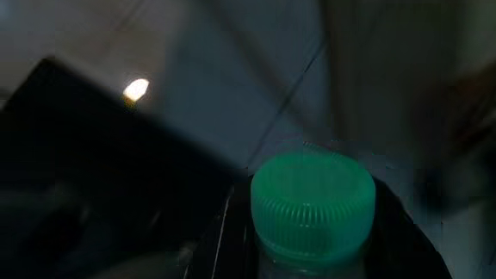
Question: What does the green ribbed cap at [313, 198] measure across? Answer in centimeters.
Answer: 2.4

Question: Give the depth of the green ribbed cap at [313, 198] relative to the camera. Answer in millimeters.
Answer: 67

